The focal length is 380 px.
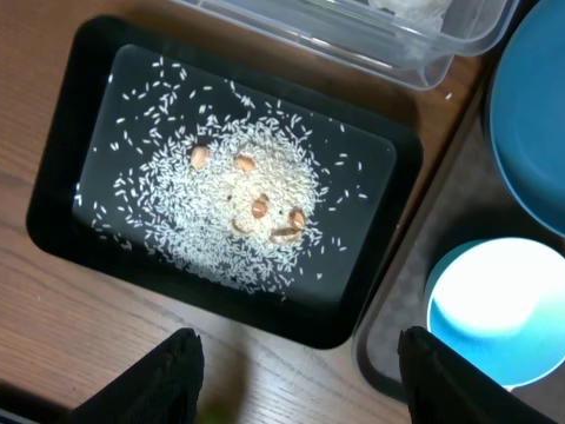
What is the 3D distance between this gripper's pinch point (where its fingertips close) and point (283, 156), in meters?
0.234

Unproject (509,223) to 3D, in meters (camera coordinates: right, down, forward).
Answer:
(0.193, 0.010, 0.317)

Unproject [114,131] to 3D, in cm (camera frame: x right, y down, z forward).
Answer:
(-14.0, -6.7, 32.5)

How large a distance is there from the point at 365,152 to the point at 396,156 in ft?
0.083

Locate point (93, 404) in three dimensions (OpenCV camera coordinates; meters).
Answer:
(-0.031, 0.032, 0.064)

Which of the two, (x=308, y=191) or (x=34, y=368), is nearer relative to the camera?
(x=308, y=191)

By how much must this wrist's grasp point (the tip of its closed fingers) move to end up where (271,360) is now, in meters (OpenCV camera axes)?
(-0.013, 0.102, 0.254)

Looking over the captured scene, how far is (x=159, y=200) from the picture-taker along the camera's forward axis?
1.084ft

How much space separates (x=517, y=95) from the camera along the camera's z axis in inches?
11.81

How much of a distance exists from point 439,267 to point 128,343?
284 millimetres

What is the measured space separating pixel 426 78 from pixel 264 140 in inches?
5.52

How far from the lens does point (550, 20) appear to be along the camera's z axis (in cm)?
28.3

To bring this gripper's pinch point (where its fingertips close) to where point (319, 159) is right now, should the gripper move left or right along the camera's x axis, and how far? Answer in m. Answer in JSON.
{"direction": "right", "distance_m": 0.028}

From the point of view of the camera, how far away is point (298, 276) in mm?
333

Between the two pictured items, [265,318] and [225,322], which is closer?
[265,318]

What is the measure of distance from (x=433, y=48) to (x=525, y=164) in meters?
0.152

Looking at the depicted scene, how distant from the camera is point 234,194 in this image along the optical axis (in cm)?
32.0

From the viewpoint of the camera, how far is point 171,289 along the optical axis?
1.041ft

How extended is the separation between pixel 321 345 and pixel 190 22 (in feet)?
0.921

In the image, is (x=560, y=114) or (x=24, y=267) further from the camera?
(x=24, y=267)

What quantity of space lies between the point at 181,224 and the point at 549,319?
0.314 meters

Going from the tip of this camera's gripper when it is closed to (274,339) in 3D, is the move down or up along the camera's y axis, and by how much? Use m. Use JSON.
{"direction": "down", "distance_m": 0.082}

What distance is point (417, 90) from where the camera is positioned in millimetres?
306

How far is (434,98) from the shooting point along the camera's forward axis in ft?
1.012

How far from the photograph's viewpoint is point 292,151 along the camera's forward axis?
0.318 metres
